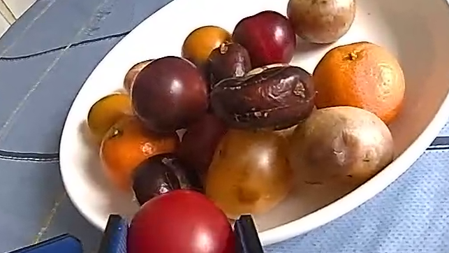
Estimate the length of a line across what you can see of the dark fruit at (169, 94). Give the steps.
True span ≈ 3.7 cm
Opposite edges: (169, 56), (169, 131)
Span in pixels = 131 - 56 = 75 px
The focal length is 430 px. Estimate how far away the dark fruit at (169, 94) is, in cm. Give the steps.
Distance from the camera = focal length × true span / span in pixels = 430 × 3.7 / 75 = 21.2 cm
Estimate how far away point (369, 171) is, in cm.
15.4
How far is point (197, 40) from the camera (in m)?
0.277
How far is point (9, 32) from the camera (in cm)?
67.8
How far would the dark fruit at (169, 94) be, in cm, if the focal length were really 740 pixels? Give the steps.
Distance from the camera = focal length × true span / span in pixels = 740 × 3.7 / 75 = 36.5 cm
